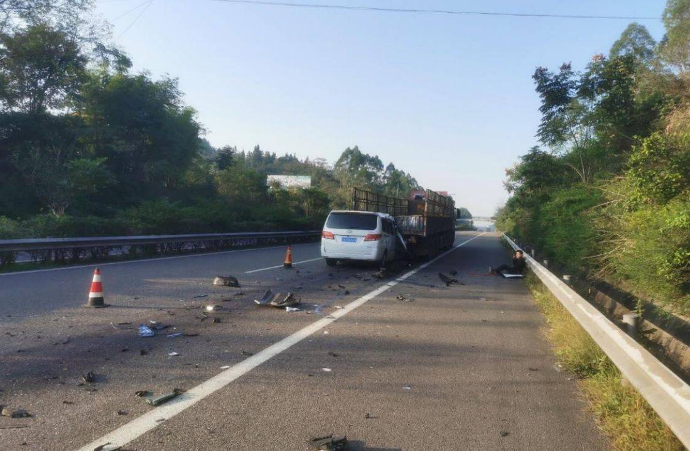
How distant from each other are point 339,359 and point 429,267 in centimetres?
1290

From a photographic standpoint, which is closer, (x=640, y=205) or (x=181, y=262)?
(x=640, y=205)

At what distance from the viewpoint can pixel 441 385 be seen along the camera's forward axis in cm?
528

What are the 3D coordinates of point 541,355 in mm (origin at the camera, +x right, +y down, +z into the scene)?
(2408, 1596, 6590)

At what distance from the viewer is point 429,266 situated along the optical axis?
62.7 feet

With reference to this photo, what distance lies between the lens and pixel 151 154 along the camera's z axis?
4922 cm

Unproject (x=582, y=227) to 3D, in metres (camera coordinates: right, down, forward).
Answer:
(5.32, 0.05, 12.02)

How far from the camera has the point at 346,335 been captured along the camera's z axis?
7289 mm

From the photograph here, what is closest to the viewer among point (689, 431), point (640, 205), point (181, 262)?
point (689, 431)

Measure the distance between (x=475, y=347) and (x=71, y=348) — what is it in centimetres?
490

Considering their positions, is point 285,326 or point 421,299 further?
point 421,299

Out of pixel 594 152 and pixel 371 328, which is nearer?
pixel 371 328

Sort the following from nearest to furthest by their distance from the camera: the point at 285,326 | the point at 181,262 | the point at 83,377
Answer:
the point at 83,377, the point at 285,326, the point at 181,262

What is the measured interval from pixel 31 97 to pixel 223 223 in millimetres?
21922

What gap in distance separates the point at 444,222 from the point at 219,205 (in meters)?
13.9

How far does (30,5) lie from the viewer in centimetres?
3066

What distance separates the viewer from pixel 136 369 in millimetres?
5422

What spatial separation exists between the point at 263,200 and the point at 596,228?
38956mm

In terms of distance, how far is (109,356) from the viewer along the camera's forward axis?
19.3 ft

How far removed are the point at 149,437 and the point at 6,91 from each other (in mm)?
39159

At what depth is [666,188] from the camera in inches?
331

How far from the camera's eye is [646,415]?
3.99 metres

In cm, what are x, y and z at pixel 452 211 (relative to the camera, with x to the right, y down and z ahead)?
(641, -81, 3209)
